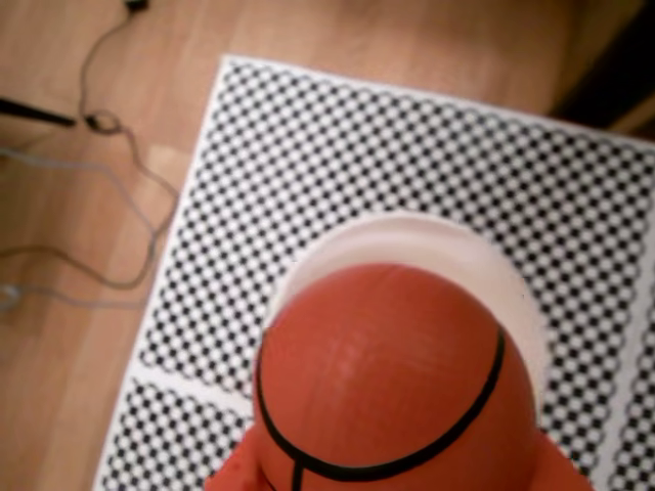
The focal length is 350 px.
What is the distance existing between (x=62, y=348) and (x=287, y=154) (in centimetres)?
89.6

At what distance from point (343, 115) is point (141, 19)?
953 mm

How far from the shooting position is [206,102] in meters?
0.84

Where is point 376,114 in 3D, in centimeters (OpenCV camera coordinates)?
(3.2, -8.8, 22.9)

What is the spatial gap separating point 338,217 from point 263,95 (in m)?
0.10

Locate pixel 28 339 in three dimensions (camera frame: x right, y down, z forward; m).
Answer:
(-0.718, 0.214, 0.852)

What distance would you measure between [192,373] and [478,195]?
210mm

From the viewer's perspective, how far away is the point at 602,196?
0.21m

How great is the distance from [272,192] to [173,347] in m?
0.12

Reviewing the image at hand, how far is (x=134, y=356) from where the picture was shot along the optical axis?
0.23m

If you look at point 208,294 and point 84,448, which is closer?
point 208,294

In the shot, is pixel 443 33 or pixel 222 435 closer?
pixel 222 435

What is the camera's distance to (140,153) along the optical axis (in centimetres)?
85.7

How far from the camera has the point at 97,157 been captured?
869 millimetres

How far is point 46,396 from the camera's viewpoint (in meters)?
0.83

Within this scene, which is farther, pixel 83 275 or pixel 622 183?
pixel 83 275

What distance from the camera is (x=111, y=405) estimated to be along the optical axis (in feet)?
2.65

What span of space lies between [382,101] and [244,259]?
13.5 centimetres

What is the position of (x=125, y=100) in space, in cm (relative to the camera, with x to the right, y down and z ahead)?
(-49.2, -36.8, 87.5)

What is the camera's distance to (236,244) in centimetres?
23.0

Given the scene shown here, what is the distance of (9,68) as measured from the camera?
3.041ft
